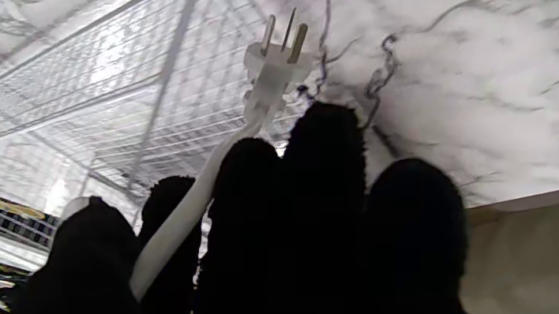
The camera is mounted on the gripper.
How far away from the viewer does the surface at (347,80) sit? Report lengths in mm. The camera is 343 mm from the surface at (347,80).
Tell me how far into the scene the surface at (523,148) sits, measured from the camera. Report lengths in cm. The depth is 38.3 cm.
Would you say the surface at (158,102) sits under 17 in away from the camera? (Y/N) Y
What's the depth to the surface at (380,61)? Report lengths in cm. It's 32.0 cm away.
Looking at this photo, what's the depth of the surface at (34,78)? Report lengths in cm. Maybe 32.8 cm.
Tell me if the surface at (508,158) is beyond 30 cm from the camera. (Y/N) Y
